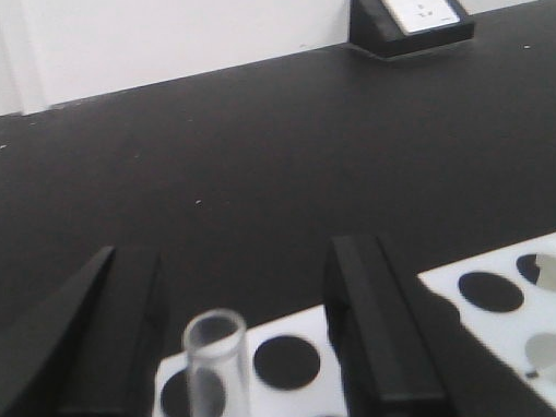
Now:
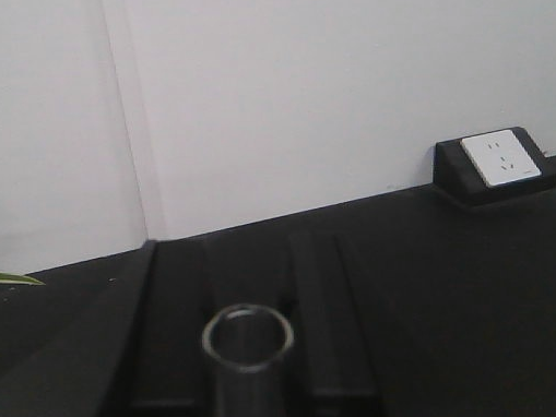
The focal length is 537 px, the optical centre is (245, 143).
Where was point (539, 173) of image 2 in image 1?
[456, 20]
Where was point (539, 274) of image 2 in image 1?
[459, 105]
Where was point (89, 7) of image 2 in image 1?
out of view
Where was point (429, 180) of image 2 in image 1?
[345, 39]
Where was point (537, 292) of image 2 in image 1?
[459, 119]
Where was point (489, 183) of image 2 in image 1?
[407, 31]
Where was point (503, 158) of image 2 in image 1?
[420, 6]
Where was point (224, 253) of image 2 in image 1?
[115, 112]
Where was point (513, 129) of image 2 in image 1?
out of view
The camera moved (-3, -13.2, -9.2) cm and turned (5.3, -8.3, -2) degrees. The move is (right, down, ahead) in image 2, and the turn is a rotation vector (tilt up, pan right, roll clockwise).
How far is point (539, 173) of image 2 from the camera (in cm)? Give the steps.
In image 1: (456, 20)
Lens distortion: small
Without the rotation = (456, 20) rotated by (-5.3, 8.3, 2) degrees = (551, 74)
Parallax in y = 74 - 173 = -99 px
Pixels from centre = 74 - 143 = -69 px
Depth = (focal length * move down - pixels from centre * move ahead) / parallax = (537 * (-13.2) - (-69) * (-9.2)) / (-99) = (-7088.4 - 634.8) / (-99) = -7723.2 / (-99) = 78.0 cm
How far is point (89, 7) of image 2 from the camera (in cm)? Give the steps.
In image 1: out of view, so can't triangulate
Estimated depth: about 64.0 cm
